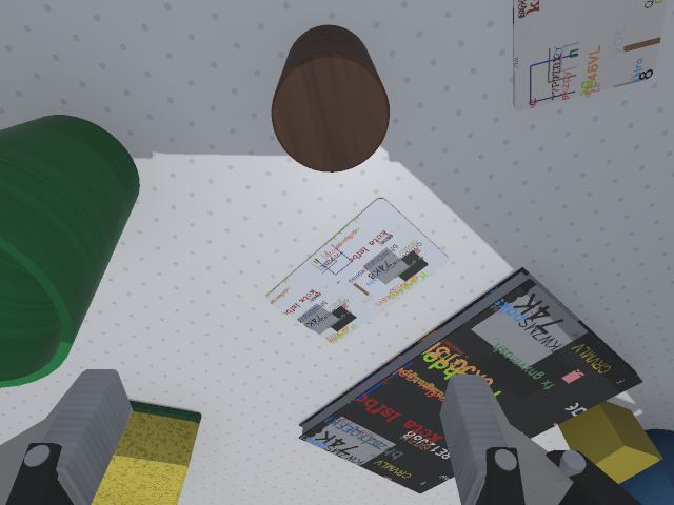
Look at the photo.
(1) Say whether the ball is left of the gripper. Yes or no?
Solution: No.
(2) Quick sanity check: is the spot at pixel (571,219) closer than 80 millimeters to the end effector tips? Yes or no?
Solution: No.
(3) Left/right offset of the cylinder with respect to the end effector, in mm?
Solution: 12 millimeters right, approximately.
(4) For alignment with the sponge near (150,457), would you move the gripper left or right?
Solution: Looks like left.
(5) How far does the card near (358,273) lie from the point of view of this shot, in mm?
Solution: I'd estimate 220 millimeters.
(6) Which side would I find the card near (358,273) on relative to my fingers, left or right?
Solution: I'd say right.
(7) With respect to the TCP, which is closer, the cup or the book?
Solution: The cup is nearer.
(8) Along the gripper's pointing direction, would the ball lie beyond a 30 millimeters advance? Yes or no?
Solution: Yes.
